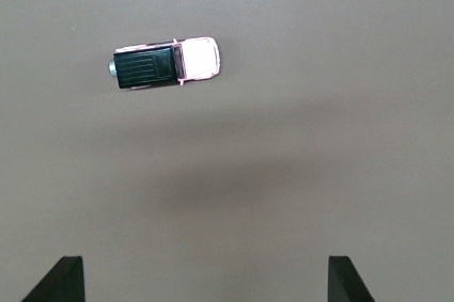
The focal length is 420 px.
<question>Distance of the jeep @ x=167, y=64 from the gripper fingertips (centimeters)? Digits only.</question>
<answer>35.6</answer>
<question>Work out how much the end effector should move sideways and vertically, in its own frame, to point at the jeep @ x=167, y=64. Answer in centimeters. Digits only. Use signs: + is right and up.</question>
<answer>[-7.0, 8.4]</answer>
